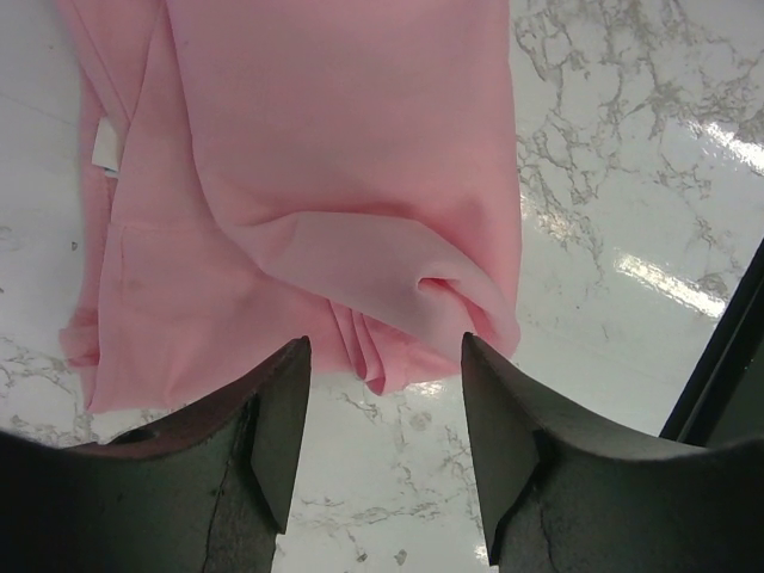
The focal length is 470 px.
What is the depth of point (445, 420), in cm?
28.1
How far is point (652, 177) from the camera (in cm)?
27.9
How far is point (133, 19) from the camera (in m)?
0.194
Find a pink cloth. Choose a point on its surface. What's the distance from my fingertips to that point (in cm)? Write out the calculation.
Where the fingertips would meet: at (383, 346), depth ≈ 14.9 cm
Pink cloth: at (316, 185), depth ≈ 19.7 cm
Ahead = object depth − fingertip depth = 19.7 − 14.9 = 4.8 cm
Right of the fingertips ≈ -2.8 cm
Down from the fingertips ≈ -6.2 cm
Distance = √(ahead² + right² + down²) = √(4.8² + (-2.8)² + (-6.2)²) = 8.3 cm
